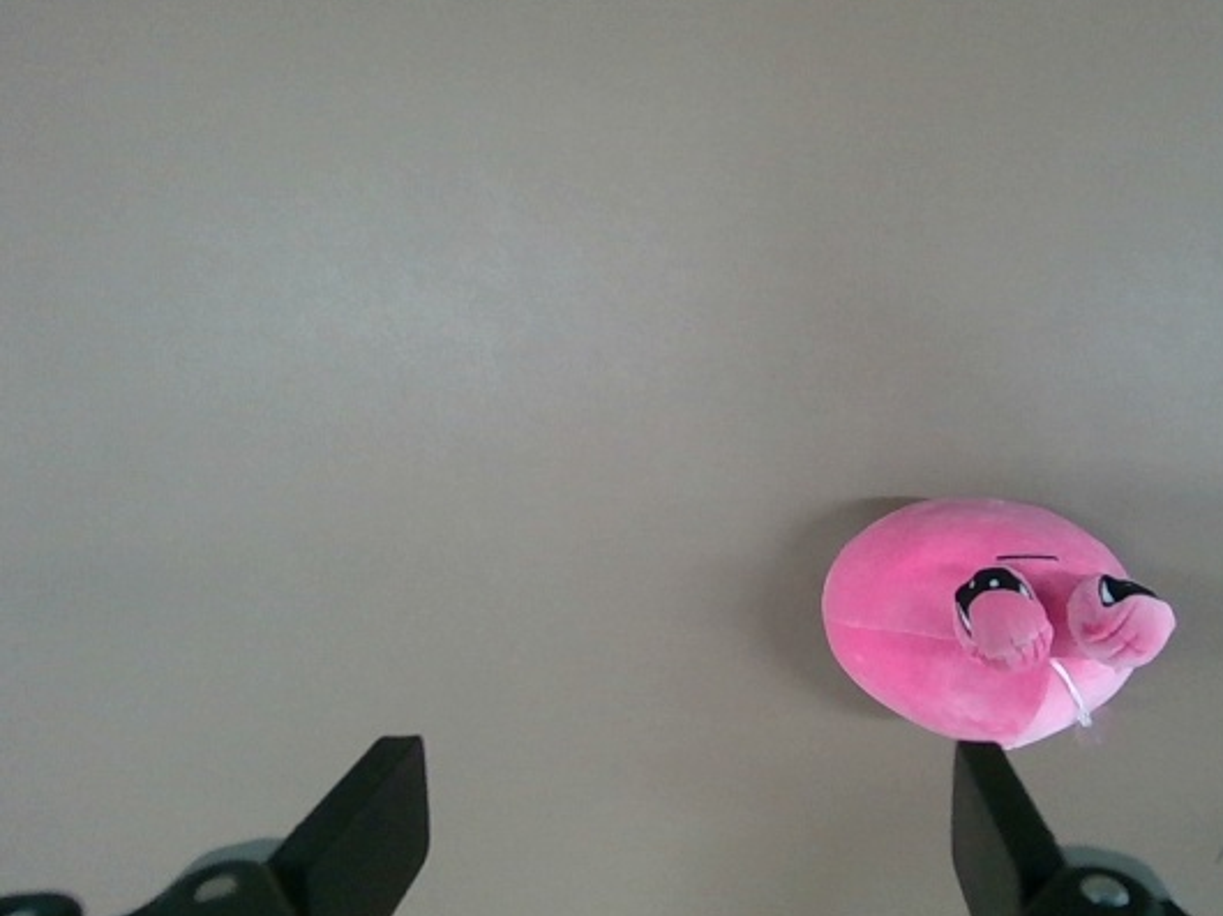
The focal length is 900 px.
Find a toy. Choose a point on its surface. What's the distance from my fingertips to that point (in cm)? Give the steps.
Where the fingertips would meet: pixel (689, 793), depth ≈ 16.4 cm
Toy: pixel (986, 619), depth ≈ 44.3 cm
Forward = object depth - fingertip depth = 44.3 - 16.4 = 27.9 cm
Right of the fingertips ≈ 13.0 cm
Down from the fingertips ≈ 1.9 cm
Total distance = √(forward² + right² + down²) = √(27.9² + 13.0² + 1.9²) = 30.8 cm
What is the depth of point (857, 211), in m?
0.611
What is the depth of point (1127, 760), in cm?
64.5
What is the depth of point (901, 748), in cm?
64.2
